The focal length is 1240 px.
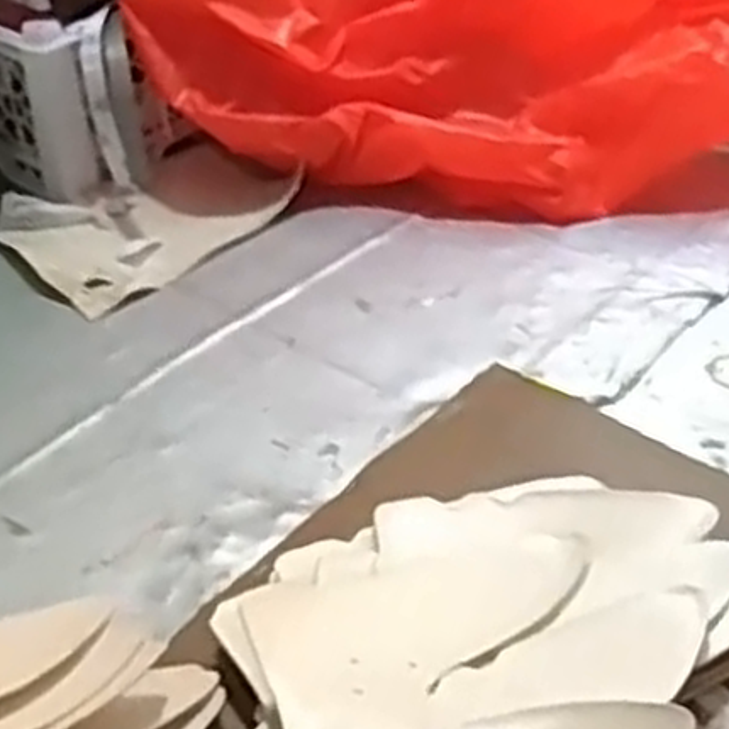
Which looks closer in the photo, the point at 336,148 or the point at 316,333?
the point at 316,333

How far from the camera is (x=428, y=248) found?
2.645 ft

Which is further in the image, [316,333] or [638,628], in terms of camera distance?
[316,333]

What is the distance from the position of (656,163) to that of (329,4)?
251 mm

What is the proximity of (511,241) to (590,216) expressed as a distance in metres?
0.064

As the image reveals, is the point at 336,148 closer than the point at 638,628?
No

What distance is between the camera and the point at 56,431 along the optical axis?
2.262ft

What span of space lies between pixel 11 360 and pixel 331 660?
35.2cm

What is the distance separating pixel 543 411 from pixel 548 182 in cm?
20.8

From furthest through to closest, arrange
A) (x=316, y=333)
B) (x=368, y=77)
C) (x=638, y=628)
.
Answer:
(x=368, y=77) > (x=316, y=333) > (x=638, y=628)

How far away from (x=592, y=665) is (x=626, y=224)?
423 millimetres

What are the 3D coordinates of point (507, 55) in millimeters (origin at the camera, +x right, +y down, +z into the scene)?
(101, -217, 859)

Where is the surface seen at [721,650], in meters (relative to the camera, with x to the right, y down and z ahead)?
(0.138, 0.110, 0.476)

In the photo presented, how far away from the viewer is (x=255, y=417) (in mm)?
676

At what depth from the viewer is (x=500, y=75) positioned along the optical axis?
867 millimetres

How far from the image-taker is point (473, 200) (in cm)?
82.8

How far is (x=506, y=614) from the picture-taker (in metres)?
0.483

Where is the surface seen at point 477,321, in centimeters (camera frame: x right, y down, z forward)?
(6.7, -2.6, 73.4)

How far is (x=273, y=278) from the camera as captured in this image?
2.586 feet

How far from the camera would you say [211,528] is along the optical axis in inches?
23.84

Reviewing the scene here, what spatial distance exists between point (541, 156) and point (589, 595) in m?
0.394

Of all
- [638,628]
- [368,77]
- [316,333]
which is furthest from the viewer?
[368,77]

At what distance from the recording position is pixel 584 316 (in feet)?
2.398
